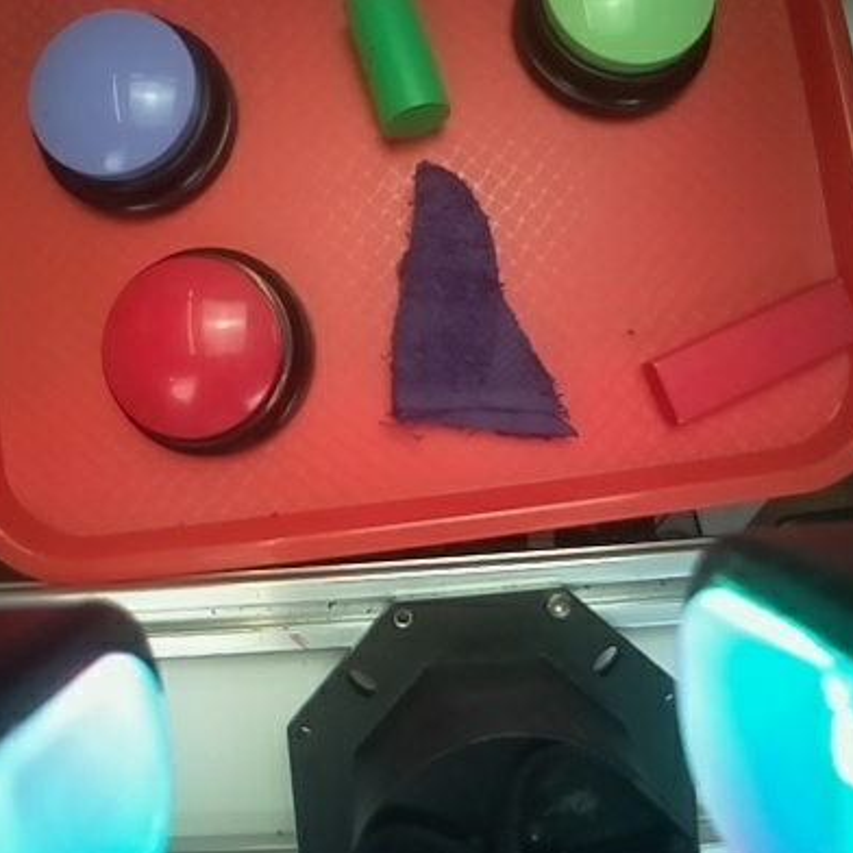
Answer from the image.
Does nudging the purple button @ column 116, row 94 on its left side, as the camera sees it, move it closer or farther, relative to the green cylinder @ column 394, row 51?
closer
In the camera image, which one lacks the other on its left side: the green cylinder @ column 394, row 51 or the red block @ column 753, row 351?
the green cylinder
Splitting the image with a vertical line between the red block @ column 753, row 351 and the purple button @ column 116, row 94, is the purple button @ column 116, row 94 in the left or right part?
left
